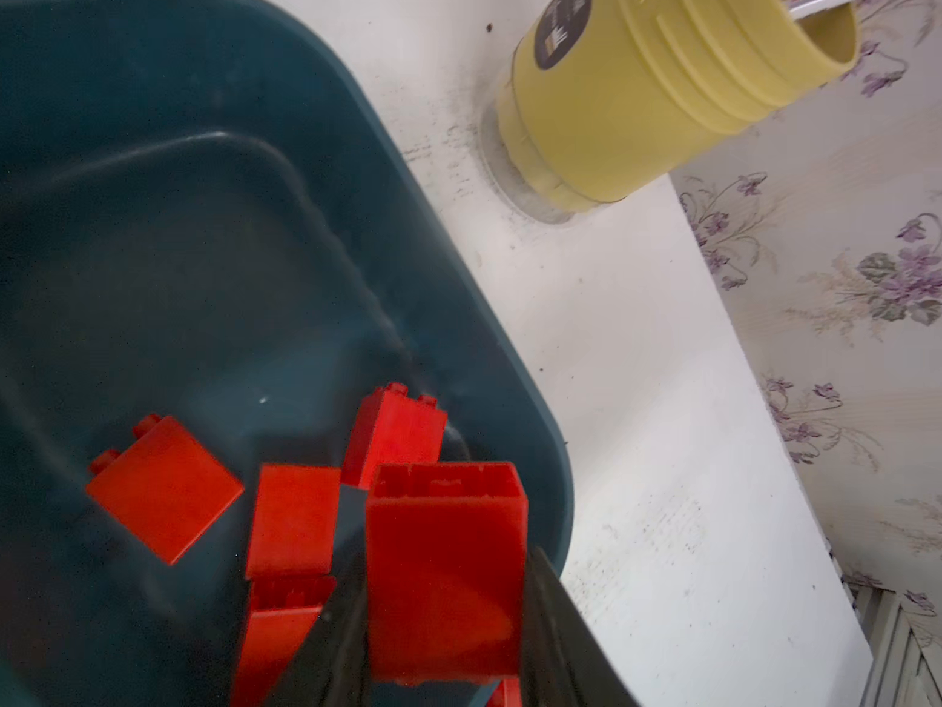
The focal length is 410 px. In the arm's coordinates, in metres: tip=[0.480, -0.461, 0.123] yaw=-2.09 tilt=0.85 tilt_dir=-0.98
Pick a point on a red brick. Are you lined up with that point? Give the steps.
Red brick: at (443, 603)
Where the gripper would land if lowered vertically: (446, 574)
Error right in the picture ≈ -0.007 m
Error up in the picture ≈ -0.003 m
Picture right, in the arm's axes = (cos(yaw), sin(yaw)) = (cos(-2.09), sin(-2.09)) = (-0.496, -0.868)
Picture up, in the arm's axes = (-sin(yaw), cos(yaw)) = (0.868, -0.496)
Move = error right * picture right + error up * picture up = -0.007 * (-0.496, -0.868) + (-0.003) * (0.868, -0.496) = (0.001, 0.008) m
Goal = tip + move = (0.480, -0.461) + (0.001, 0.008) = (0.481, -0.453) m
Distance to move = sqrt(0.001^2 + 0.008^2) = 0.008 m
Lined up (within 0.02 m)? 0.008 < 0.02, so yes
